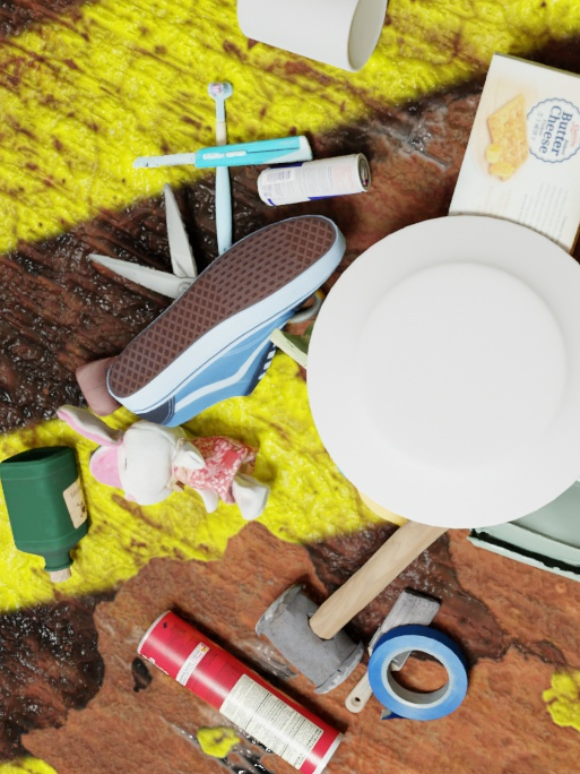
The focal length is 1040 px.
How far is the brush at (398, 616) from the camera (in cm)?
98.4
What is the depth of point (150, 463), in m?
0.922
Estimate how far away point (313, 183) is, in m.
0.877
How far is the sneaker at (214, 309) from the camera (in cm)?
91.0
